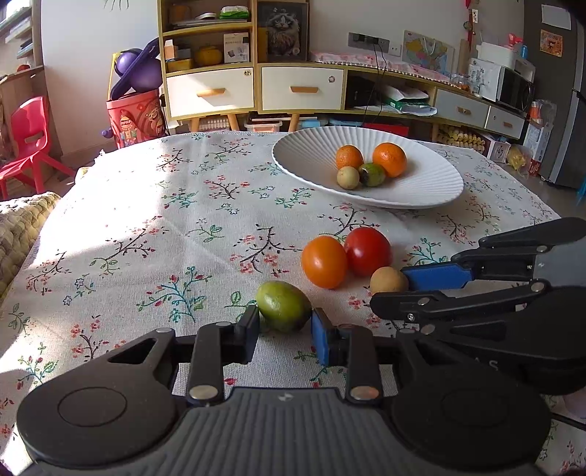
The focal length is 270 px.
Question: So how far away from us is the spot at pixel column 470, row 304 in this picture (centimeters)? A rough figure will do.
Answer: 10 cm

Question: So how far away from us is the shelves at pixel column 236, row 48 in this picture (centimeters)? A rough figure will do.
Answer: 96 cm

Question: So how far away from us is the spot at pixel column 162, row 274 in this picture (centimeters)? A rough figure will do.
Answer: 19 cm

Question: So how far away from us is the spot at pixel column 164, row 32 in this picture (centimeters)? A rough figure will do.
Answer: 75 cm

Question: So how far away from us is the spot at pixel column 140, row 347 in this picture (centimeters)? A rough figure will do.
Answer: 8 cm

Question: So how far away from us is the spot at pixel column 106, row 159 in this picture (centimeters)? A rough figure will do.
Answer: 35 cm

